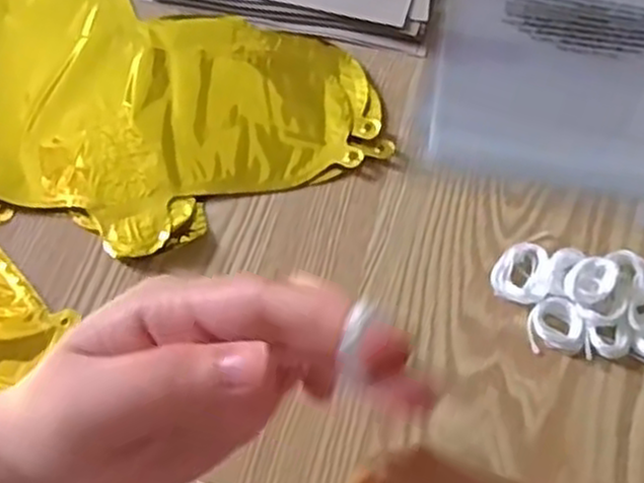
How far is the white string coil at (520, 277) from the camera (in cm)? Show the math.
Edge pixels: (521, 242), (521, 306)
Physical span: about 3.6 cm
Span in pixels = 306 - 242 = 64 px
Focal length: about 780 px
Distance from the camera = focal length * physical span / span in pixels = 780 * 3.6 / 64 = 43.9 cm
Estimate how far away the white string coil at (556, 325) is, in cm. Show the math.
Edge pixels: (560, 296), (560, 354)
Physical span: about 3.1 cm
Span in pixels = 354 - 296 = 58 px
Distance from the camera = focal length * physical span / span in pixels = 780 * 3.1 / 58 = 41.7 cm
